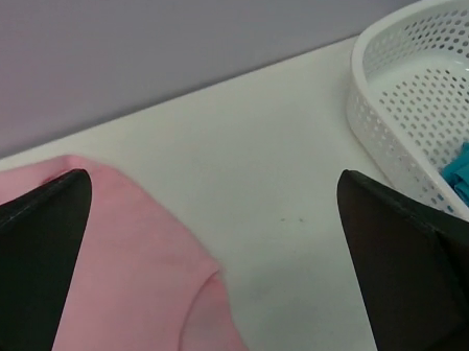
> In which lateral direction, left or right, does the cloth at (x=147, y=309) sit relative to the gripper?
Left.
> How far ahead of the fingertips is the cloth at (x=147, y=309), measured along the gripper's pointing direction?
2.1 cm.
